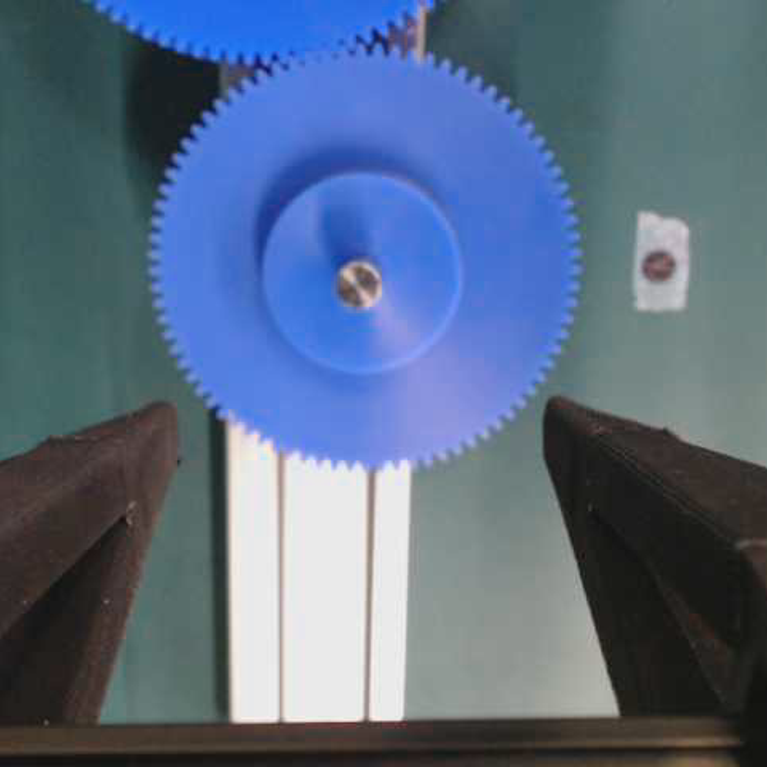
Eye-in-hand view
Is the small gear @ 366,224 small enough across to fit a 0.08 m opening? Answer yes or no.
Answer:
no
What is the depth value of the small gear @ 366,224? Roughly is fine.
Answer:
about 0.27 m
